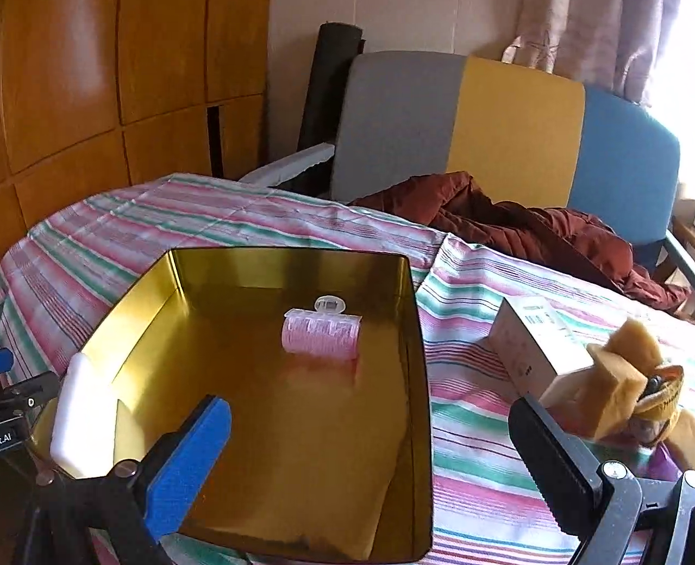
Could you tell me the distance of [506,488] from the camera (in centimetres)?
18.4

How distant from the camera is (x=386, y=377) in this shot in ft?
0.89

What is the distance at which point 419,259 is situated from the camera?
1.408ft

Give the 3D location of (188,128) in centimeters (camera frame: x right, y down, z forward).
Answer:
(-58.2, -56.2, 102.5)

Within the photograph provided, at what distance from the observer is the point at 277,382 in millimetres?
268

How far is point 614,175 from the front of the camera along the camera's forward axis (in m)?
0.71

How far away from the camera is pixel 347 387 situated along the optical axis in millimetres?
264

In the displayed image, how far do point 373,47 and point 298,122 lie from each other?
0.48 metres

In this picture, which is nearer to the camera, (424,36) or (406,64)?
(406,64)

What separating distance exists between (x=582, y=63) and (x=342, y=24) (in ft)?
2.82

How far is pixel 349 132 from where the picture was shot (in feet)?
3.39

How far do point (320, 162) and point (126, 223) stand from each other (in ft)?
2.09

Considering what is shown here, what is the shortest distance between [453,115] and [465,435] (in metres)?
0.92

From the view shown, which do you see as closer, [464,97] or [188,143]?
[464,97]

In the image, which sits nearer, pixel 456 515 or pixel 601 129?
pixel 456 515

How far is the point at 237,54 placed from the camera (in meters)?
1.09

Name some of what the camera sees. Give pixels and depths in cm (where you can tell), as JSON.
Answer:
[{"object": "striped tablecloth", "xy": [480, 463], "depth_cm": 20.2}, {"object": "white carton", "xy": [534, 348], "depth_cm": 23.9}, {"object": "yellow-brown plush toy", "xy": [637, 386], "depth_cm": 17.4}, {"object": "pink hair roller", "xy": [322, 335], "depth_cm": 27.3}, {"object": "white tube", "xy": [83, 416]}, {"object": "gold metal tin", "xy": [420, 408]}]

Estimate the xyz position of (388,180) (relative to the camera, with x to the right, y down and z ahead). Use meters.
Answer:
(0.126, -0.326, 1.027)
